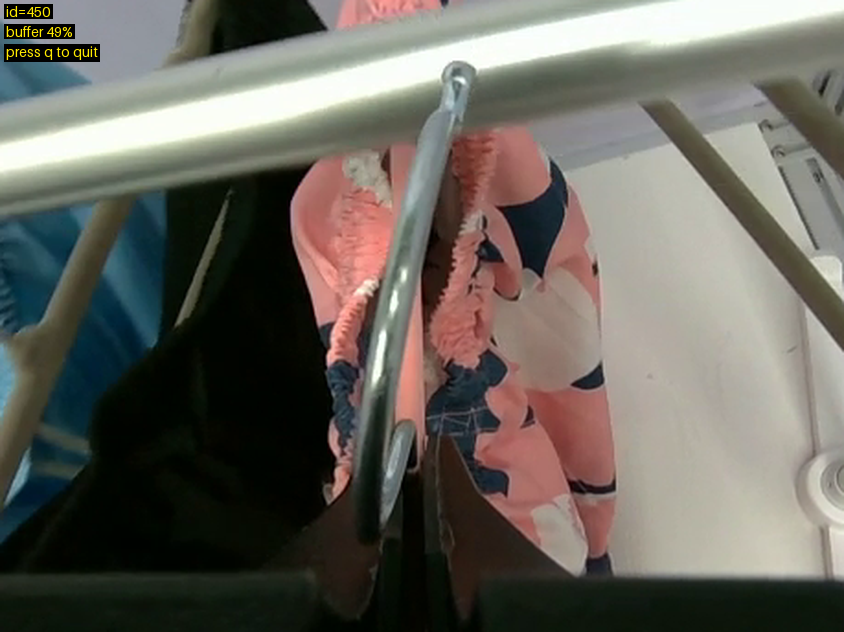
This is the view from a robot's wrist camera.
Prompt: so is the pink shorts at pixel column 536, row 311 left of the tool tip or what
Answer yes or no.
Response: No

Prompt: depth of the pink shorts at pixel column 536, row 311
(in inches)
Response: 8.4 in

